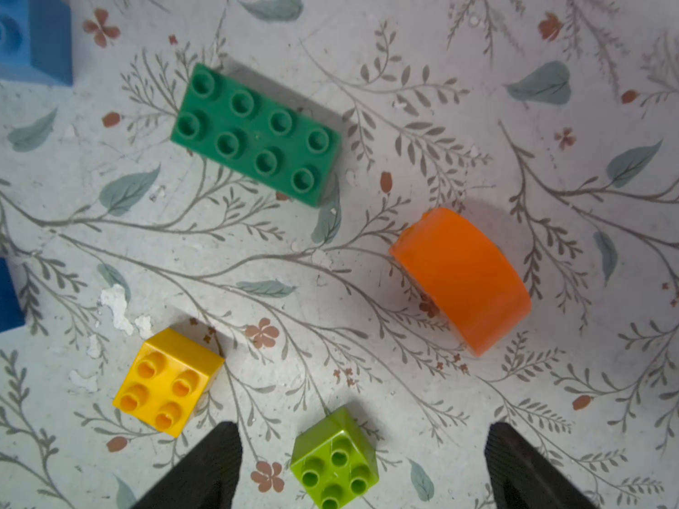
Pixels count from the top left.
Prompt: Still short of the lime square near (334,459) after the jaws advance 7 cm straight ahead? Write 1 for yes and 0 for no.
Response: 0

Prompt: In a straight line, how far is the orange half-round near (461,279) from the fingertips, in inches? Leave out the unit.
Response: 2.6

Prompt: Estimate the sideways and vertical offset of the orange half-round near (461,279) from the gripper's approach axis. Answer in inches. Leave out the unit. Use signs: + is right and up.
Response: 1.5, 1.1

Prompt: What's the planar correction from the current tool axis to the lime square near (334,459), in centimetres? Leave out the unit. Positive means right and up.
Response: -1.4, -5.2

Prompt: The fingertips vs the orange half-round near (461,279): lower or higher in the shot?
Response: lower

